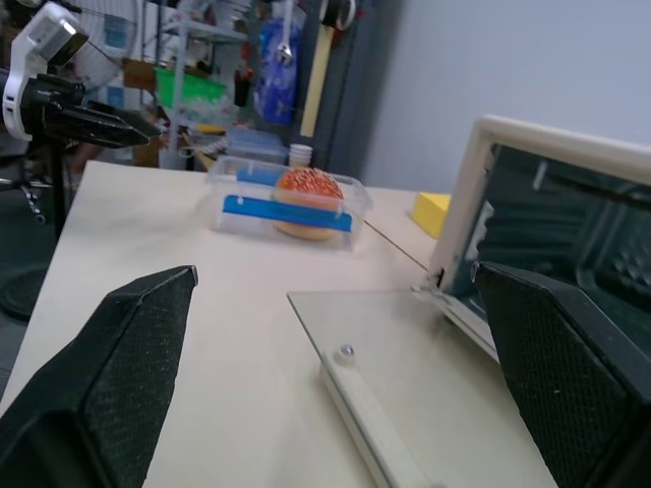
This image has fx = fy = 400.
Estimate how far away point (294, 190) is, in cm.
47.1
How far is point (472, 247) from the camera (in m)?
0.356
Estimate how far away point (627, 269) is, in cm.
39.2
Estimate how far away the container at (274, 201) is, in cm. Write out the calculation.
Real size ≈ 17.7 cm
Edge pixels: (212, 191), (363, 217)
Apparent size = sqrt((363 - 212)^2 + (217 - 191)^2) = 153 px
Depth = focal length * real size / apparent size = 400 * 17.7 / 153 = 46.3 cm
